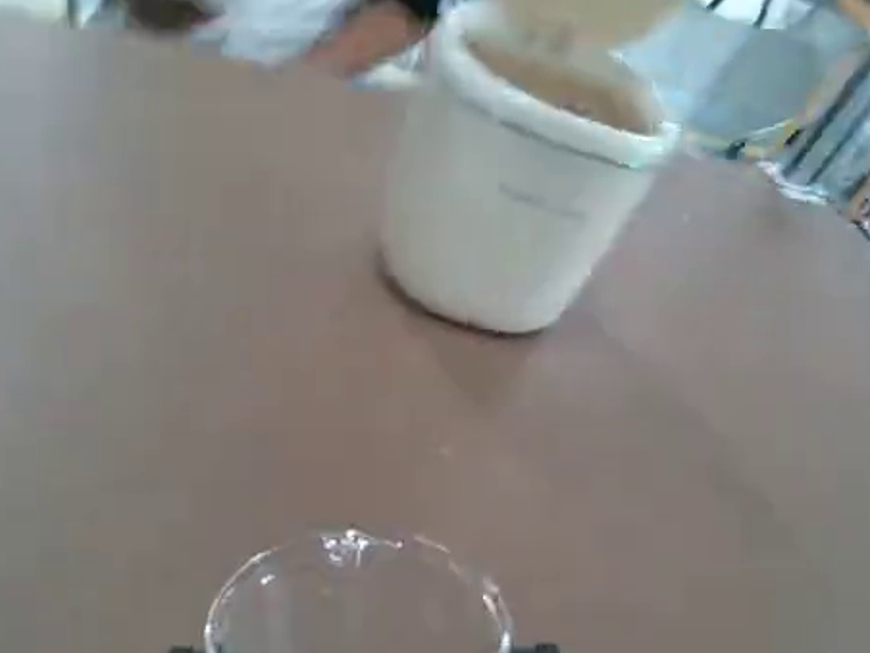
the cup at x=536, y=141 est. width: 12.9 cm
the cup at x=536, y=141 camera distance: 34.8 cm
